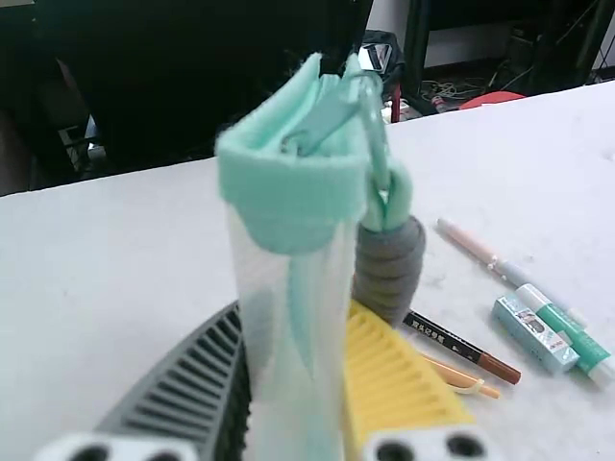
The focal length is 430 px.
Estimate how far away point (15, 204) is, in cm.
44.2
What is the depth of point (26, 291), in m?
0.35
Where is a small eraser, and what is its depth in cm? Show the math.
Position in the image: (532, 333)
Edge pixels: (522, 345), (543, 323)
Size in pixels = sqrt((543 - 522)^2 + (345 - 323)^2) = 30 px
Actual size ≈ 1.9 cm
Depth = focal length * actual size / size in pixels = 430 * 1.9 / 30 = 27.2 cm
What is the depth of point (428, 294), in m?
0.32
